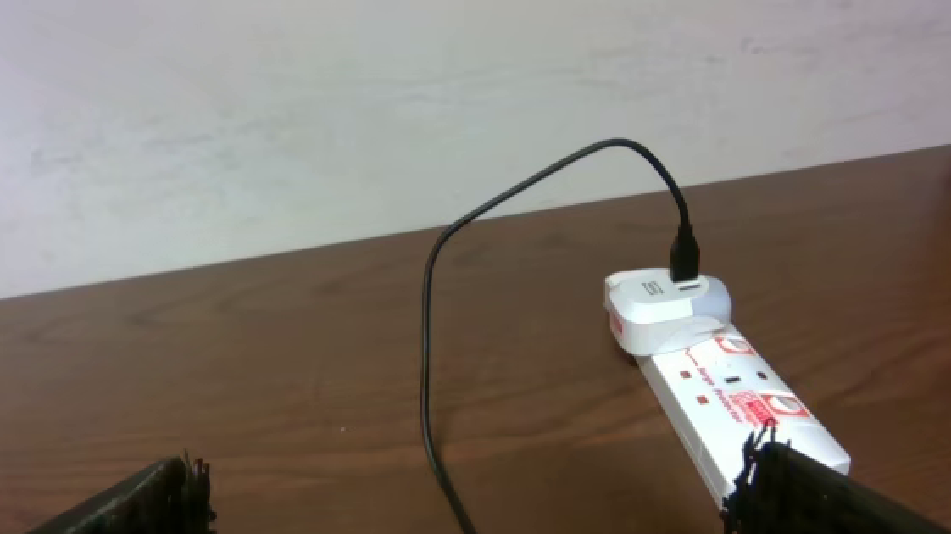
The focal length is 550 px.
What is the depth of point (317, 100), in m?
0.55
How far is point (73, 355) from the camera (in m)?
0.51
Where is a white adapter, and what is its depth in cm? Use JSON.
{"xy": [665, 314], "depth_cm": 34.1}
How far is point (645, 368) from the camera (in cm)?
35.4
